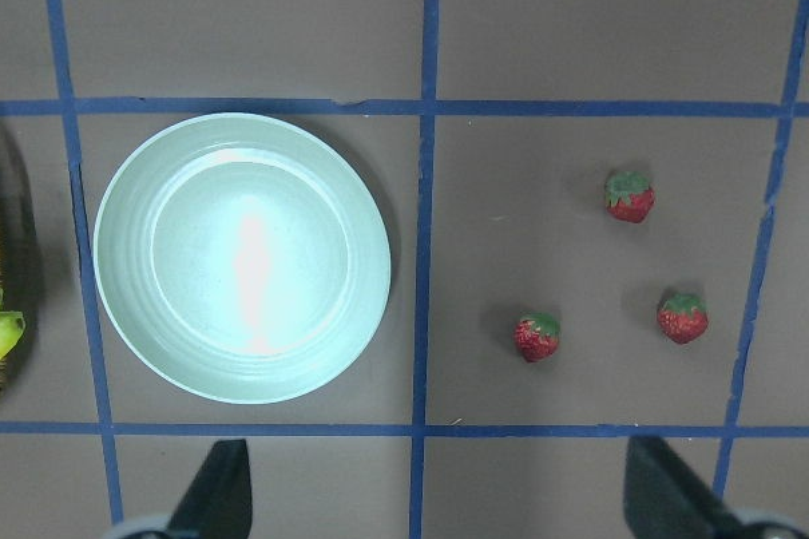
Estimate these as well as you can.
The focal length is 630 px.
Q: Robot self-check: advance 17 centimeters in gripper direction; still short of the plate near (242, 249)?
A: Yes
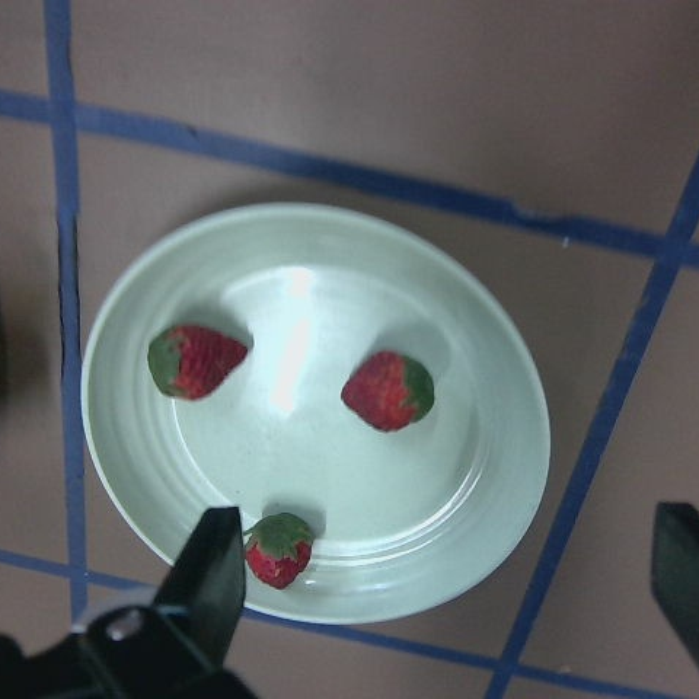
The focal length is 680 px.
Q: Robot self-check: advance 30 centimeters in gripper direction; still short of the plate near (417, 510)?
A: No
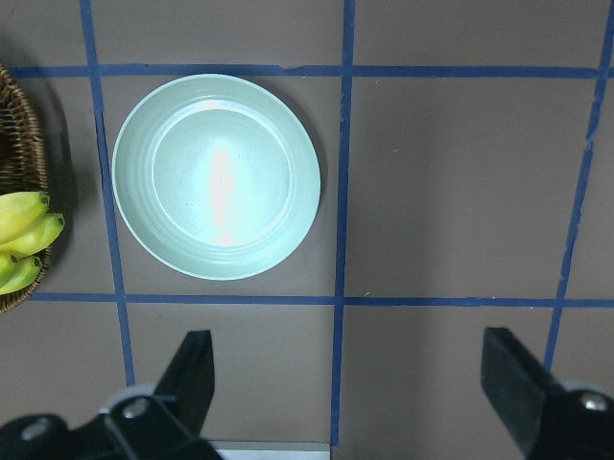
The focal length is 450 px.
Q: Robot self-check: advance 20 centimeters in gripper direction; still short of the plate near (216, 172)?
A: Yes
